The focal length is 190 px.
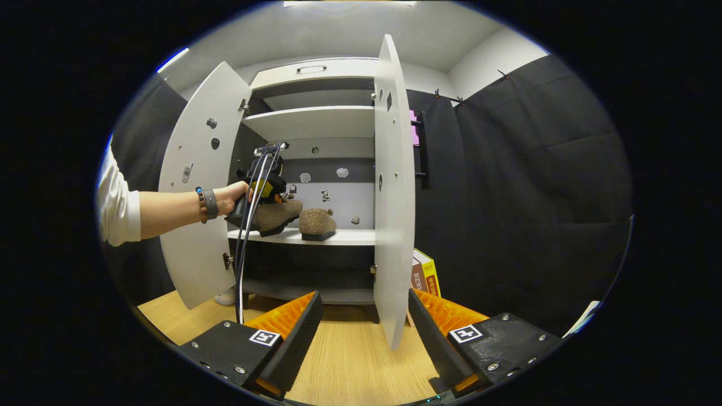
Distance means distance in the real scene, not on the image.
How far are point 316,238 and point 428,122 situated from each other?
0.995 meters

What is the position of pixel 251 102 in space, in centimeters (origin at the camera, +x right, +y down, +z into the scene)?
(-42.2, -45.6, 47.7)

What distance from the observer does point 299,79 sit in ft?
1.497

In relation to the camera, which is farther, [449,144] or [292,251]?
[449,144]

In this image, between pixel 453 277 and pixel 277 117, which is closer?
pixel 277 117

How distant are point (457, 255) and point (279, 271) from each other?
0.910 meters

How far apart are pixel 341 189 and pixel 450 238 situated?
2.142ft

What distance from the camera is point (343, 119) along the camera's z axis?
1.811 ft

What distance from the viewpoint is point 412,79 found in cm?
144.5

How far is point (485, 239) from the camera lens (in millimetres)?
791

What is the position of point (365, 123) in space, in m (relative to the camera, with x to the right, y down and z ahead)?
(0.015, -0.347, 0.589)

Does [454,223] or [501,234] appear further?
[454,223]

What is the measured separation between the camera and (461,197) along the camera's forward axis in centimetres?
90.5

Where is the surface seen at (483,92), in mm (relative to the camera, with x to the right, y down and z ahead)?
(756, -810, 697)

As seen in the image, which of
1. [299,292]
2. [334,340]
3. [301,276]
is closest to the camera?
[334,340]

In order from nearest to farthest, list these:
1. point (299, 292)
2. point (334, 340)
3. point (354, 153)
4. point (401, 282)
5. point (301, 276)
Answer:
point (401, 282) → point (334, 340) → point (299, 292) → point (301, 276) → point (354, 153)

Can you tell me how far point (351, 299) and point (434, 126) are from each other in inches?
42.92

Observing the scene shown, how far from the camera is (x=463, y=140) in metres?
0.940

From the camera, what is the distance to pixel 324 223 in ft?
1.443

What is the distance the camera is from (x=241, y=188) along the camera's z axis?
30.8cm

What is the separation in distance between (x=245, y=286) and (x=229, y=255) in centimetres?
12.5

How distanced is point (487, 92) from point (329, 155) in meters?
1.053

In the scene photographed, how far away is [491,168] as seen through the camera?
2.508 feet
